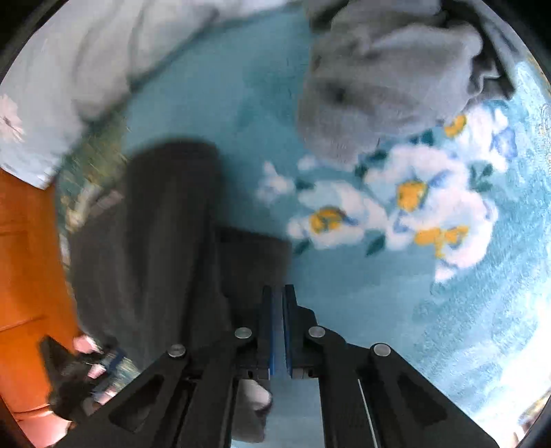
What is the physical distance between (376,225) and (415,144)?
70mm

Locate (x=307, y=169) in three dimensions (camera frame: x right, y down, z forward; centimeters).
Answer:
(2.5, -5.1, 15.5)

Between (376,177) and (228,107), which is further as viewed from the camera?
(228,107)

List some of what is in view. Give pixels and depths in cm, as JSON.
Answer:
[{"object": "blanket", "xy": [362, 293], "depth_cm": 14.8}]

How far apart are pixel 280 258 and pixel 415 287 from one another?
110 millimetres

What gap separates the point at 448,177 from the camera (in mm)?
114

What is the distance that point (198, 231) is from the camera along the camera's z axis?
0.139 metres

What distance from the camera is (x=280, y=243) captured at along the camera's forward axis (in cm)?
16.4

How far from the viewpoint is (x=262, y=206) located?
171mm

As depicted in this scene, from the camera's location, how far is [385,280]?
0.462ft

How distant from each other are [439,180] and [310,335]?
141mm

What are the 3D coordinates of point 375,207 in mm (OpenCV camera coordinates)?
(72, -20, 139)

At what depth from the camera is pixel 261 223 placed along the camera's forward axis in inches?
6.76

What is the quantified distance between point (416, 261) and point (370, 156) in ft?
0.277

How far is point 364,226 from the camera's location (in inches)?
5.65

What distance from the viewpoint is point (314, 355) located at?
6.6 centimetres
